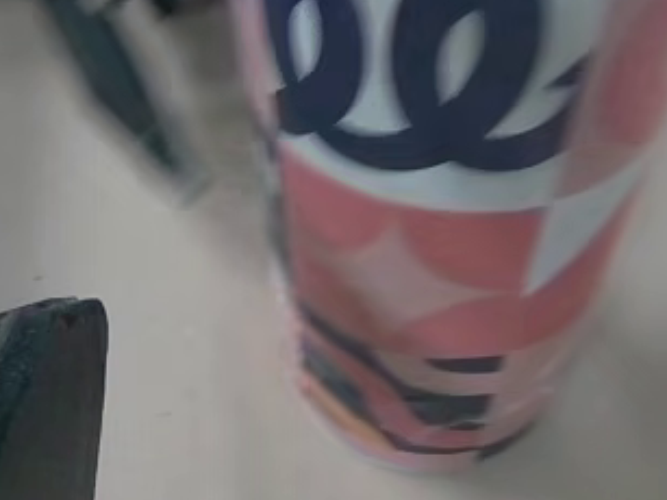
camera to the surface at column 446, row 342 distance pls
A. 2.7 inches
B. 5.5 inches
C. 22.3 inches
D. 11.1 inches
B. 5.5 inches
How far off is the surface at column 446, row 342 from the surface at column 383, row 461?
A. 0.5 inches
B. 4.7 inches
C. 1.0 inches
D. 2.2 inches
D. 2.2 inches
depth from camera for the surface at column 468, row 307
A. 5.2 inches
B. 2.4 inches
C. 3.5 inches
A. 5.2 inches
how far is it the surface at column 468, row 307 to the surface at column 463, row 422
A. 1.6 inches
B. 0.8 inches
A. 1.6 inches
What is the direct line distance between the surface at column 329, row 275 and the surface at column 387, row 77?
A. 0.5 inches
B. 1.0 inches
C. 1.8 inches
C. 1.8 inches
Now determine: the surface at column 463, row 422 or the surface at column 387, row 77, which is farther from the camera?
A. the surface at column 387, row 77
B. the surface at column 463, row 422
B. the surface at column 463, row 422
